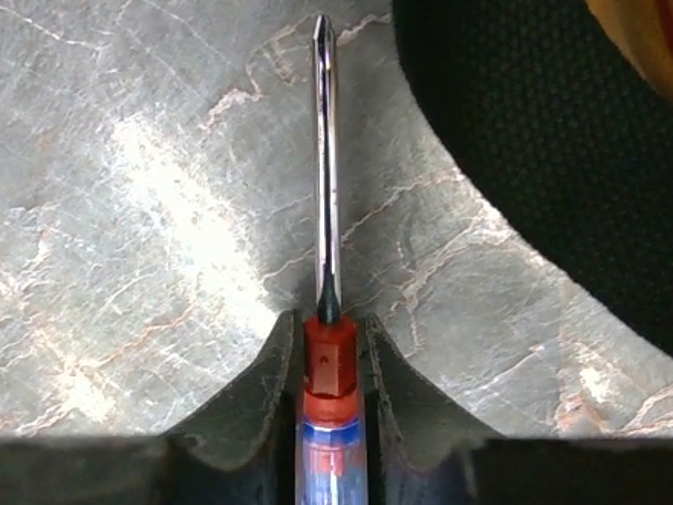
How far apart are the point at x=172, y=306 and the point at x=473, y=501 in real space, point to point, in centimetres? They're about 12.8cm apart.
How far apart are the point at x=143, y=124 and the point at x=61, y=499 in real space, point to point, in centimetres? They're about 11.6cm apart.
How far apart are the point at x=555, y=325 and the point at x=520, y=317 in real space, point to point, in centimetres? They're about 1.0cm apart.
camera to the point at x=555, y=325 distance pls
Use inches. 6.1in, roughly.
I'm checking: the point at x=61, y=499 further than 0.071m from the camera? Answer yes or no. No.
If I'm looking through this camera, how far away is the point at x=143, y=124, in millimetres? 136mm.
